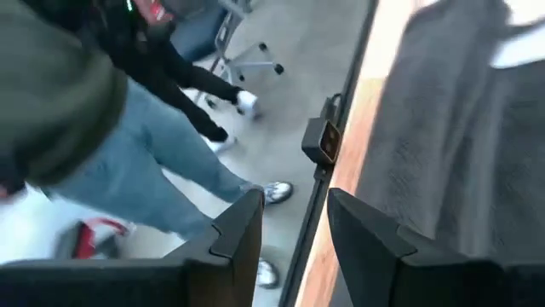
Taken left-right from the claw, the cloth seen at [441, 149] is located 0.161 m right.
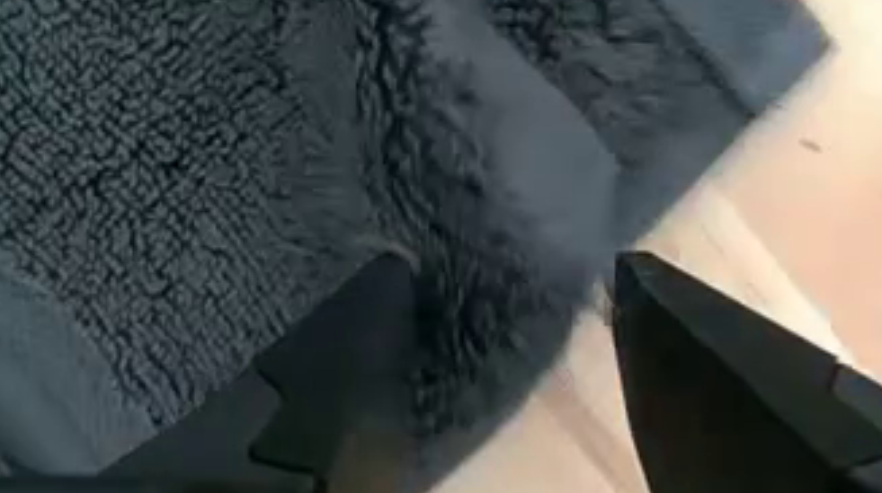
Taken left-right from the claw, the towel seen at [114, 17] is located 0.052 m left.
